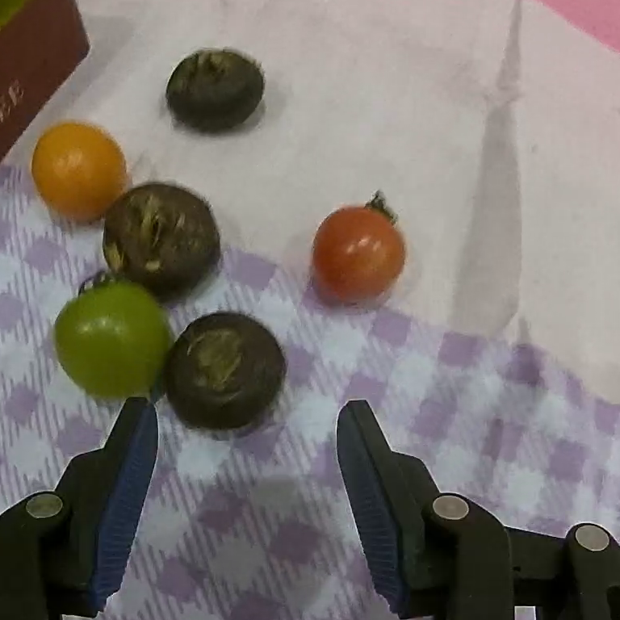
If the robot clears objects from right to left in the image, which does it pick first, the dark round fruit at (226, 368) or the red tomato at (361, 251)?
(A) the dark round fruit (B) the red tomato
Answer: B
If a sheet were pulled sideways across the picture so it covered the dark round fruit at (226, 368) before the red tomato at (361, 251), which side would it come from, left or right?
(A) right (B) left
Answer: B
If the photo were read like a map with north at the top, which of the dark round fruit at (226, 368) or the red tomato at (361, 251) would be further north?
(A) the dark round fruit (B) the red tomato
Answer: B
